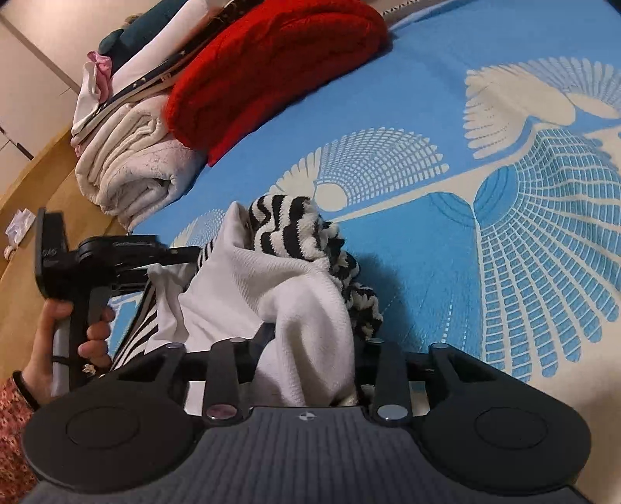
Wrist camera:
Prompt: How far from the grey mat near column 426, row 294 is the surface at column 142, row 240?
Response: I don't see a grey mat.

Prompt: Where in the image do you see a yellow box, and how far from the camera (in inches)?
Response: This image doesn't seem to have a yellow box in it.

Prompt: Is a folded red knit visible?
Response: Yep.

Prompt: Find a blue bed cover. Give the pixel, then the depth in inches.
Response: column 504, row 232, 6.2 inches

